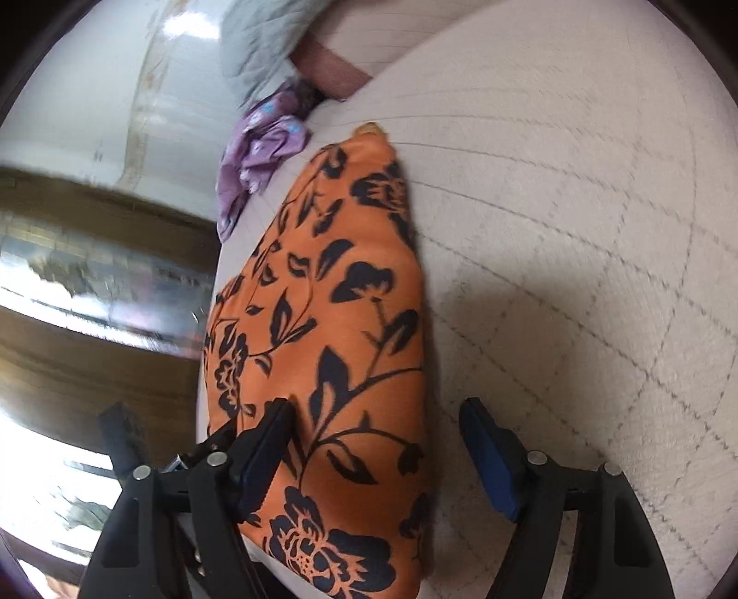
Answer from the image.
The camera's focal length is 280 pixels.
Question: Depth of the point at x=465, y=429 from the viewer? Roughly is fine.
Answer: 10 centimetres

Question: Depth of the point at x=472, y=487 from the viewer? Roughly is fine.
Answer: 11 centimetres

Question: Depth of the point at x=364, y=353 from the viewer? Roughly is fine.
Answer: 11 centimetres

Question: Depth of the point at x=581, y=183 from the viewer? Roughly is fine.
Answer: 9 centimetres

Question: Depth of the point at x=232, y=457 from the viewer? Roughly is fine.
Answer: 8 centimetres

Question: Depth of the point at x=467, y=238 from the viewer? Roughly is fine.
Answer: 14 centimetres

